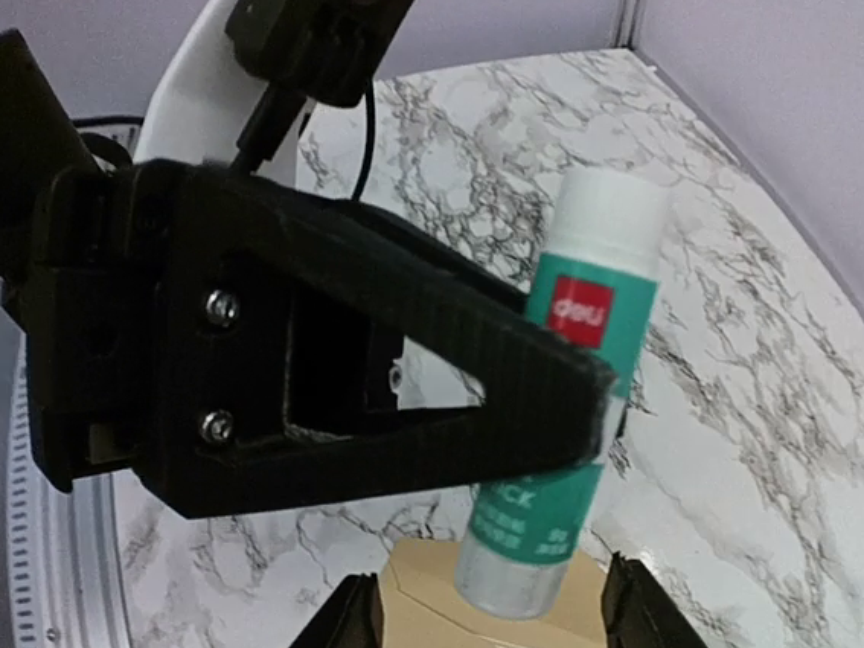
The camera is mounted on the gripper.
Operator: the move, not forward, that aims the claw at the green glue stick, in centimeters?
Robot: right 1.6; up 6.1
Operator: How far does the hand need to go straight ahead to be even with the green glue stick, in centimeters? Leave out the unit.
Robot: 0.6
